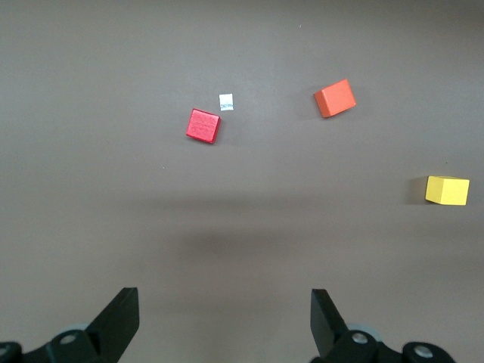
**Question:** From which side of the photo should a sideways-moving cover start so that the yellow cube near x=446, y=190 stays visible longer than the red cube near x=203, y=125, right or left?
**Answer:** Left.

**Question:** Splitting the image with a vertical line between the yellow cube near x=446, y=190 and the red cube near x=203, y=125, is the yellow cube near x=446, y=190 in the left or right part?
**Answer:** Right.

